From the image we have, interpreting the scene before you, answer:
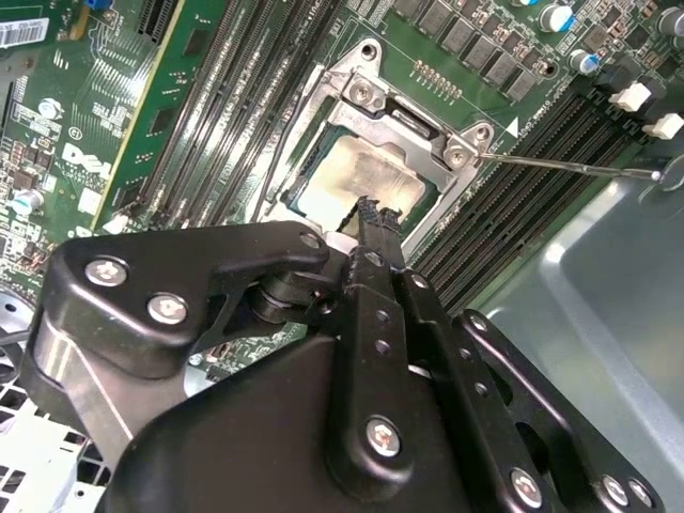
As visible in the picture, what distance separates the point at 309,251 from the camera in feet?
0.365

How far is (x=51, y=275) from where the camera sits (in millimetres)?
66

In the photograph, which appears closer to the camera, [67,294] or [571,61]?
[67,294]

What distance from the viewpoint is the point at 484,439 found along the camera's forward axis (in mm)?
71

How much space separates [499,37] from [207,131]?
0.114 meters

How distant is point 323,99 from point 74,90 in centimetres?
9.5

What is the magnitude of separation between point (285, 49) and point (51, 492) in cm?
24.2

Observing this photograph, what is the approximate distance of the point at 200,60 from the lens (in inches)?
5.80

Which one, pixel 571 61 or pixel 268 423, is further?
pixel 571 61

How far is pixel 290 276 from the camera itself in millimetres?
107

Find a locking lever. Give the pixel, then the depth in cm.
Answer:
(566, 165), 17.8 cm

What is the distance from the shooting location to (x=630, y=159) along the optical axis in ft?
0.583

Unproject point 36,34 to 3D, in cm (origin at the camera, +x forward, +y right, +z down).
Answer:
(12.1, -8.7, -6.3)

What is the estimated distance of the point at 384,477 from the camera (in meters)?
0.057

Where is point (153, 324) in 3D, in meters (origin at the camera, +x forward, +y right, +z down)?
(0.065, -0.029, 0.011)

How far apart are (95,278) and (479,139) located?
0.493 ft

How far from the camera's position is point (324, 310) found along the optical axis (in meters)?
0.114

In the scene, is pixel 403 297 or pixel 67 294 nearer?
pixel 67 294
